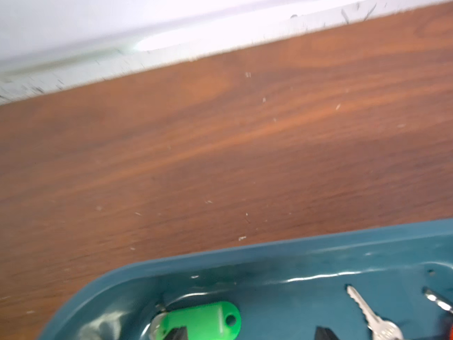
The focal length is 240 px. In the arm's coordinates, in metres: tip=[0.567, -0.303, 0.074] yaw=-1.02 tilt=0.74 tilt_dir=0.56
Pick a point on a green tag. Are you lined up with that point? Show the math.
Green tag: at (204, 322)
Spot straight below the gripper: (246, 311)
Gap right in the picture ≈ -0.024 m
Gap up in the picture ≈ -0.004 m
Picture right, in the arm's axes = (cos(yaw), sin(yaw)) = (cos(-1.02), sin(-1.02)) = (0.523, -0.852)
Picture up, in the arm's axes = (-sin(yaw), cos(yaw)) = (0.852, 0.523)
Move = gap right * picture right + gap up * picture up = -0.024 * (0.523, -0.852) + (-0.004) * (0.852, 0.523) = (-0.016, 0.018) m
New position = tip + move = (0.567, -0.303) + (-0.016, 0.018) = (0.551, -0.285) m
Length of the move = sqrt((-0.016)^2 + 0.018^2) = 0.024 m
Lined up (within 0.02 m)? 0.024 >= 0.02, so no
